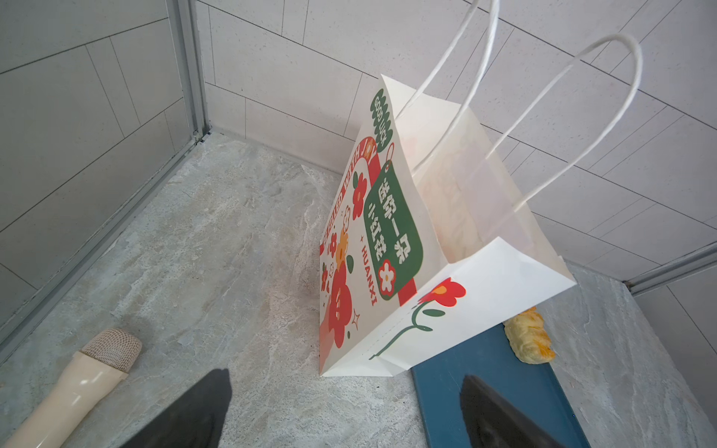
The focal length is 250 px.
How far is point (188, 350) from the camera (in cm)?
31.3
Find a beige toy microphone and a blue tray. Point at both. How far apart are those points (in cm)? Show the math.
Beige toy microphone: at (98, 367), depth ≈ 25.0 cm
Blue tray: at (484, 357), depth ≈ 45.1 cm
Gap across the image ≈ 50.3 cm
Depth gap = 45.1 − 25.0 = 20.1 cm
Distance = √(gap across the image² + depth gap²) = √(50.3² + 20.1²) = 54.2 cm
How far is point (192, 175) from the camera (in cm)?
48.0
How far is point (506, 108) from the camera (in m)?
0.476
